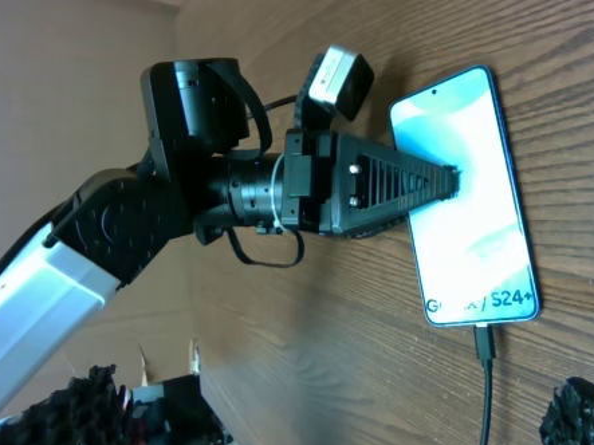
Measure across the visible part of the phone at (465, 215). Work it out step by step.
Real size ~ 16.4 cm
Endpoints: (442, 80), (484, 322)
Size in the image = sqrt((484 - 442)**2 + (322 - 80)**2) = 246 px
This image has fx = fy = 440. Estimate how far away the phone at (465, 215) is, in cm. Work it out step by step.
Distance = focal length * real size / size in the image = 440 * 16.4 / 246 = 29.3 cm
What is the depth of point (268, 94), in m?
0.539
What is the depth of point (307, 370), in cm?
51.9
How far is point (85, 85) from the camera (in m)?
0.787
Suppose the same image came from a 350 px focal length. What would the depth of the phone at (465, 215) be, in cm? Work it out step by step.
Distance = focal length * real size / size in the image = 350 * 16.4 / 246 = 23.3 cm
